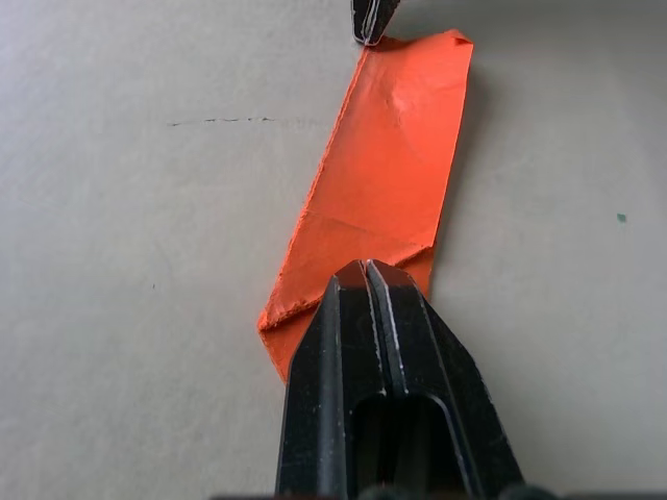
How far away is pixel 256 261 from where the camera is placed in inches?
4.23

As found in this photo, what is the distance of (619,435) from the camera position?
0.092 meters

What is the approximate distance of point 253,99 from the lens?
13.2cm

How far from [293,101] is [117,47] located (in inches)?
2.56

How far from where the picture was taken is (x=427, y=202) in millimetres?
117

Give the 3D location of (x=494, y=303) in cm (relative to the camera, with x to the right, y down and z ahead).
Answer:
(4.2, 1.4, 10.6)

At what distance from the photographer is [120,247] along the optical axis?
0.107 metres

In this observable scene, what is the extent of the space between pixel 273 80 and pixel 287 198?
0.046 meters

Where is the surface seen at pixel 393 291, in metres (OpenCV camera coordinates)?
(0.011, 0.008, 0.077)

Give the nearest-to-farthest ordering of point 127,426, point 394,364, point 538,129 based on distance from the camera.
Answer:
point 394,364
point 127,426
point 538,129

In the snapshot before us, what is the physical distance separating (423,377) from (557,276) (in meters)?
0.070

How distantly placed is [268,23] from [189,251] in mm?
92

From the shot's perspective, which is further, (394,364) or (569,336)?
(569,336)

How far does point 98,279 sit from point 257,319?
1.66 inches

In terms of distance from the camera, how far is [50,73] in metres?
0.132

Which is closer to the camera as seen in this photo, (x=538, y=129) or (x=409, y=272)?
(x=409, y=272)

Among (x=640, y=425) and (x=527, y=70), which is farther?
(x=527, y=70)

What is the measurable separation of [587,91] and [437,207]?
77mm

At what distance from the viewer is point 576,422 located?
9.4 cm

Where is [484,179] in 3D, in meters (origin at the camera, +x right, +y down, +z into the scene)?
(0.045, -0.021, 0.123)

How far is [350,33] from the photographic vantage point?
14.7 centimetres

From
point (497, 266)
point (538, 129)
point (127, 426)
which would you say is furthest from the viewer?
point (538, 129)

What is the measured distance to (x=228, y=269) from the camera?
106mm
